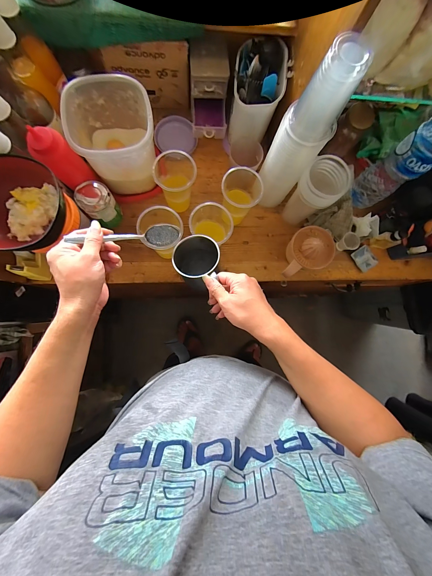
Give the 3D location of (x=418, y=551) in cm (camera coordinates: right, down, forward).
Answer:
(13.5, 17.6, 16.0)

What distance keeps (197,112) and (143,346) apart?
1201 mm

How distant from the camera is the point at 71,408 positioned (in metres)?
0.333

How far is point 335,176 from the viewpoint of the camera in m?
0.498

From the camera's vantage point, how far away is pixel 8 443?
0.276 metres

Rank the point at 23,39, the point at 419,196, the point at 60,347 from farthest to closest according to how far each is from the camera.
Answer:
the point at 419,196 > the point at 23,39 > the point at 60,347

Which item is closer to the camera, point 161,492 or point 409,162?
point 161,492

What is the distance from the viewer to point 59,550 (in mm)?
154

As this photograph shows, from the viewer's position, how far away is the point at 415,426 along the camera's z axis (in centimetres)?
134.1

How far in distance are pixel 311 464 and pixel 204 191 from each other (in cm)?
63.5

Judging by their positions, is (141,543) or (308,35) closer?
(141,543)

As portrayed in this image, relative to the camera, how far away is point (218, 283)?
396 mm

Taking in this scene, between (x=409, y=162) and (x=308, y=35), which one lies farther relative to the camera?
(x=409, y=162)

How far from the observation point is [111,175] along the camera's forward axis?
1.785ft

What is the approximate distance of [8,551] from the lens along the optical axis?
0.530 feet

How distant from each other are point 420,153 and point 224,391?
58.5cm

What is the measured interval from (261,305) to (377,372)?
157.8 centimetres

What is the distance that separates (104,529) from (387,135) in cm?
88.6

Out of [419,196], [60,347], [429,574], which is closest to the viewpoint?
[429,574]

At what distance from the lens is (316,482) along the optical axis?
191 millimetres

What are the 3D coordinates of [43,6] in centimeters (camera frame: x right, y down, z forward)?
(-31.4, -51.2, 43.7)

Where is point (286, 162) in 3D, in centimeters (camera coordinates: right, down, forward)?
(14.8, -26.5, 50.6)

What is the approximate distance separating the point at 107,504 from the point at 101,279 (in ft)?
0.803
